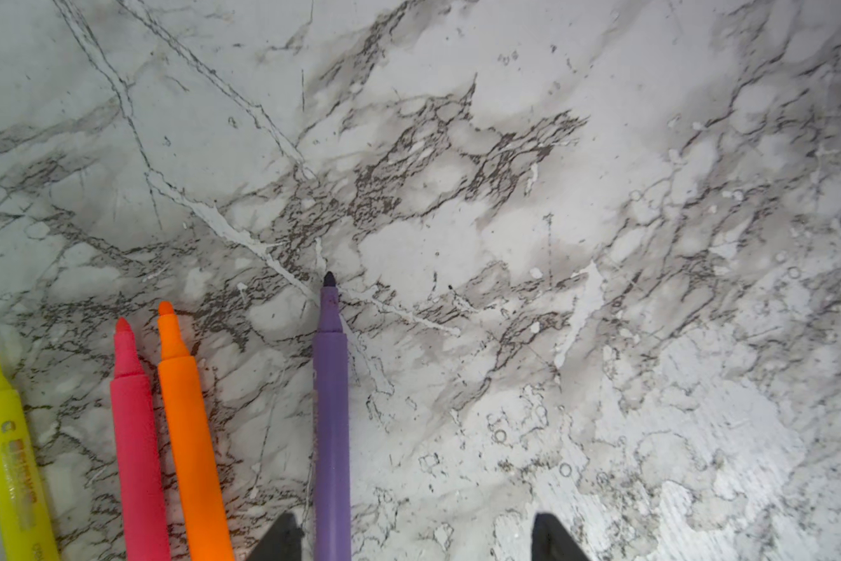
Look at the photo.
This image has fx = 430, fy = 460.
What advance is still needed to bring the fingertips level with the orange pen at 208,540?
51 mm along the approach axis.
how much left or right till im lined up with the orange pen at 208,540
From here, 83 mm left.
distance left right from fingers to the purple pen at 331,497?
About 33 mm left.
